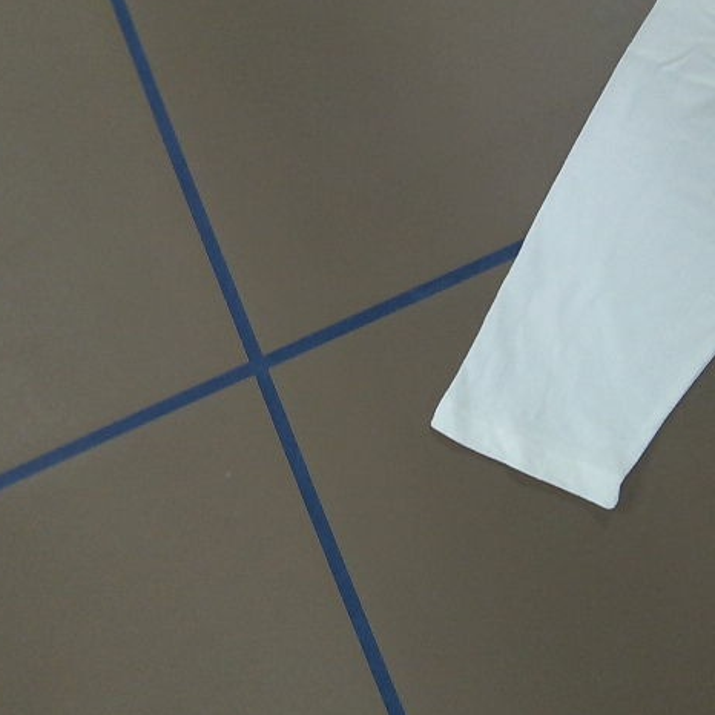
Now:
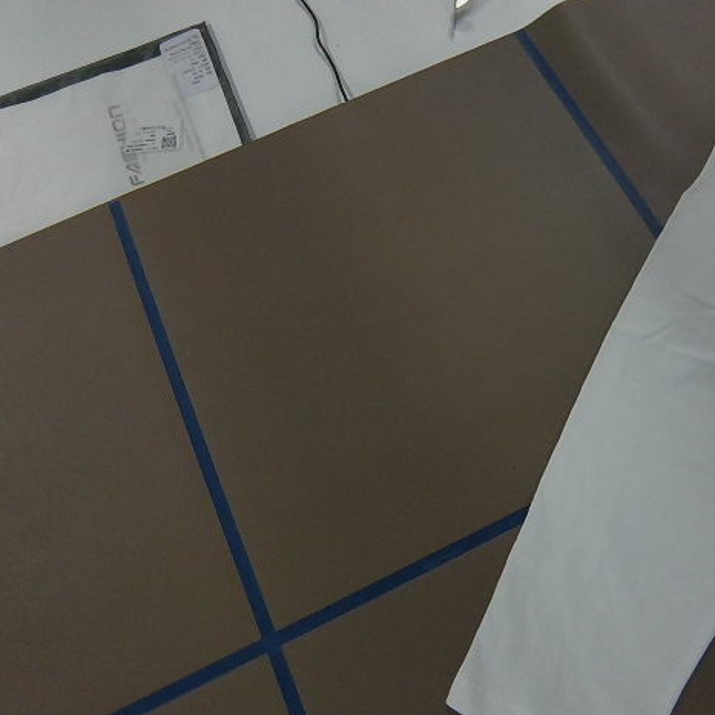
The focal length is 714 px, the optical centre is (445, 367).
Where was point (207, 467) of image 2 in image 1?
[188, 192]
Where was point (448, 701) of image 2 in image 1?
[433, 423]
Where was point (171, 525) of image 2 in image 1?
[152, 250]
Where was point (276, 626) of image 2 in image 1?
[264, 351]
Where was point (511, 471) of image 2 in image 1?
[507, 204]
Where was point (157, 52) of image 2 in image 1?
out of view
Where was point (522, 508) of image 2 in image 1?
[516, 242]
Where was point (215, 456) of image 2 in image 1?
[196, 182]
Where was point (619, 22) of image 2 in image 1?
out of view
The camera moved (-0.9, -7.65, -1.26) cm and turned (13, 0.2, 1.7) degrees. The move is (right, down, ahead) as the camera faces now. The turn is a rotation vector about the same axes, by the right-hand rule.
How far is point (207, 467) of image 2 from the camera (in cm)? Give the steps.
Same point in image 1: (188, 192)
Lens distortion: small
Without the rotation = (188, 192) rotated by (-13, -0.2, -1.7) degrees = (190, 365)
Parallax in y = 365 - 467 = -102 px
Pixels from centre = 365 - 367 = -2 px
Depth = (focal length * move down - pixels from centre * move ahead) / parallax = (714 * (-7.65) - (-2) * (-1.26)) / (-102) = (-5462.1 - 2.52) / (-102) = -5464.62 / (-102) = 53.6 cm
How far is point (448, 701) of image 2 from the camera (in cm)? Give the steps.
Same point in image 1: (433, 423)
Lens distortion: small
Without the rotation = (433, 423) rotated by (-13, -0.2, -1.7) degrees = (434, 592)
Parallax in y = 592 - 701 = -109 px
Pixels from centre = 592 - 367 = 225 px
Depth = (focal length * move down - pixels from centre * move ahead) / parallax = (714 * (-7.65) - 225 * (-1.26)) / (-109) = (-5462.1 - (-283.5)) / (-109) = -5178.6 / (-109) = 47.5 cm
